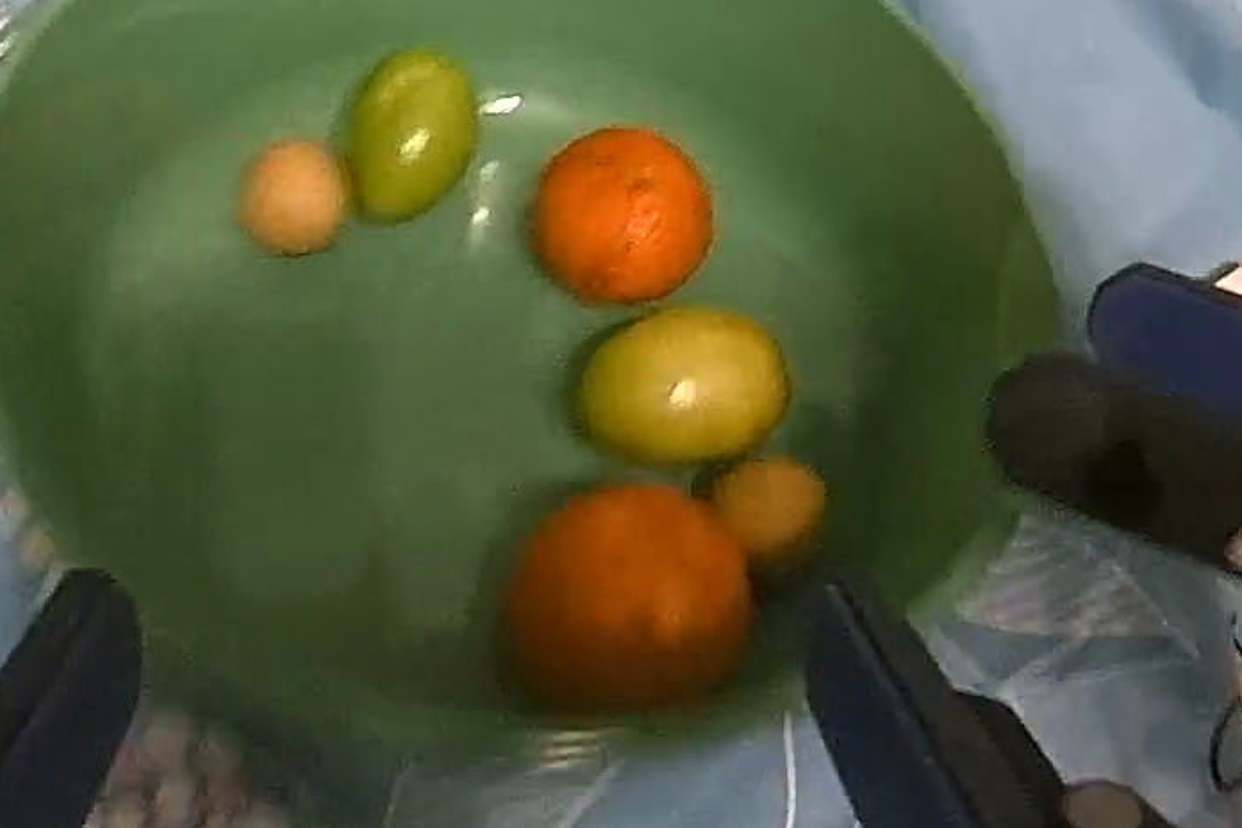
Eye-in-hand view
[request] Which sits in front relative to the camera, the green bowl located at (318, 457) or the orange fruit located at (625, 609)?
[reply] orange fruit
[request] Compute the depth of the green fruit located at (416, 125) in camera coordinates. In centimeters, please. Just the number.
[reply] 26.0
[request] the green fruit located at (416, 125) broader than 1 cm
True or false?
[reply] True
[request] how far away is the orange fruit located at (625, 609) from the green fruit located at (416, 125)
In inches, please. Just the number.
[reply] 5.1
